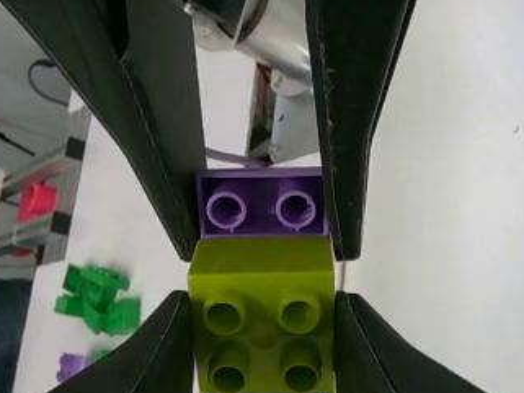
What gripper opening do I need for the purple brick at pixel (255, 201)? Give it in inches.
0.6
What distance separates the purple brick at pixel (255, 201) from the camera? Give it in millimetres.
153
